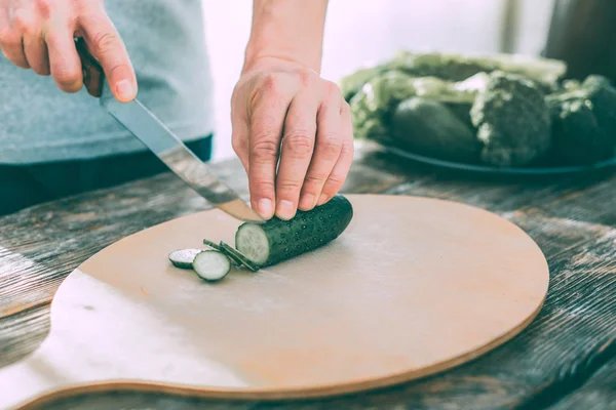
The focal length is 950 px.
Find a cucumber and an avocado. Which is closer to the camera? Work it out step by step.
Cucumber: pixel (294, 233), depth ≈ 91.3 cm
Avocado: pixel (433, 131), depth ≈ 116.9 cm
Comparison: 91.3 < 116.9
Closer: cucumber
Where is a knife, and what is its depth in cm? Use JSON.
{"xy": [163, 142], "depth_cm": 93.5}
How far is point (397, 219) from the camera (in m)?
1.009
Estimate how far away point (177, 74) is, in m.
1.207
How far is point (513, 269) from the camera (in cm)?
88.6
